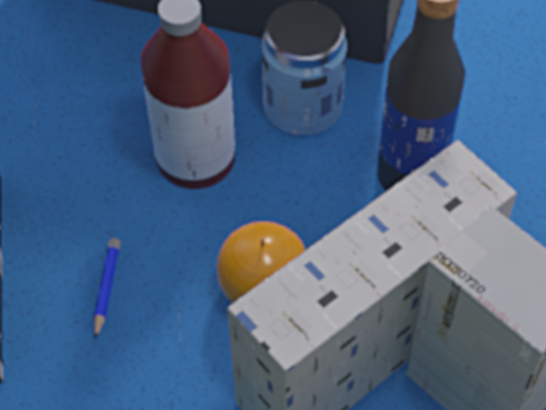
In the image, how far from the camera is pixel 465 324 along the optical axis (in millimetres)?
784

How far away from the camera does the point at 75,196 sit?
1008 millimetres

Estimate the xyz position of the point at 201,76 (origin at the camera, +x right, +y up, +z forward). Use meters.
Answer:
(-0.053, 0.096, 0.898)

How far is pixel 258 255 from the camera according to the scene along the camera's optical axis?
898mm

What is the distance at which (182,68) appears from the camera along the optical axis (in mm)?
892

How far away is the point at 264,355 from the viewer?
0.769 metres

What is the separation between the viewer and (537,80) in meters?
1.073

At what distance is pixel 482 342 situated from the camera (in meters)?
0.783

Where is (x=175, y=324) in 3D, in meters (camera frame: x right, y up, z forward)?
(-0.076, -0.094, 0.941)

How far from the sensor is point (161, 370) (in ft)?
3.018

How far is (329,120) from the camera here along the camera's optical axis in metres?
1.030

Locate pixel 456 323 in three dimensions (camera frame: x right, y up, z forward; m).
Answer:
(0.124, -0.080, 0.794)
